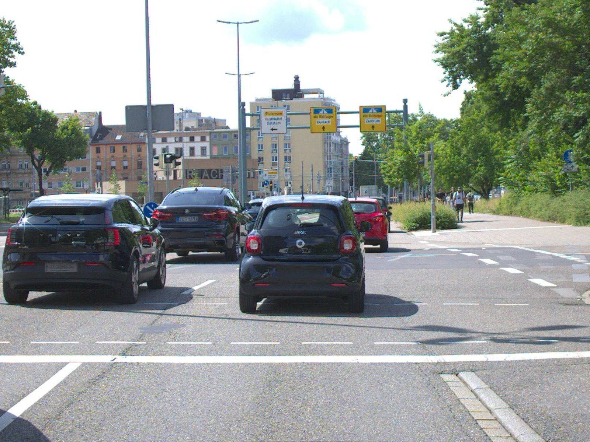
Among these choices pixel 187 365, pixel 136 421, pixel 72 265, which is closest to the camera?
pixel 136 421

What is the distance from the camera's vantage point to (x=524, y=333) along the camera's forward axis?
14198mm

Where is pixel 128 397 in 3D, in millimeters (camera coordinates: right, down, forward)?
(-1267, 1331, 9592)

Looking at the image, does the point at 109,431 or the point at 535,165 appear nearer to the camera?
the point at 109,431

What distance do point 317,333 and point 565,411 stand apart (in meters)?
5.63

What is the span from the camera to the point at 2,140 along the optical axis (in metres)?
74.7

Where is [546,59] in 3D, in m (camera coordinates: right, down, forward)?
(10.73, -6.84, 53.84)

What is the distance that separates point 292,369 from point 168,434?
3.04 meters

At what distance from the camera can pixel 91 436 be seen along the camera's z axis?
8.06 m

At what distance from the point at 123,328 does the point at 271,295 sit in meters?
2.15

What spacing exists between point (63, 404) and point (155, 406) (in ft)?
2.16

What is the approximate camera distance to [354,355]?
12.2 meters

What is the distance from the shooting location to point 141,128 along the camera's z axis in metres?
45.6

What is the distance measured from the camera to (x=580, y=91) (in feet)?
161

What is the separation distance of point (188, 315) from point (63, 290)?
1.84 meters

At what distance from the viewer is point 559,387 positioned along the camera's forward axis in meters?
10.0

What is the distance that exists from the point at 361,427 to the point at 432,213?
145ft

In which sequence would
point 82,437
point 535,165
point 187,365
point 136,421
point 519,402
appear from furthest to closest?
point 535,165 → point 187,365 → point 519,402 → point 136,421 → point 82,437

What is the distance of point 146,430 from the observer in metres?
8.33

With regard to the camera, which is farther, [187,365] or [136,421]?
[187,365]

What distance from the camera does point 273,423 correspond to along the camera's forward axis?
336 inches

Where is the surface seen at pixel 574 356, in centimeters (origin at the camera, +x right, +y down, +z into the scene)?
(262, 127, 1187)
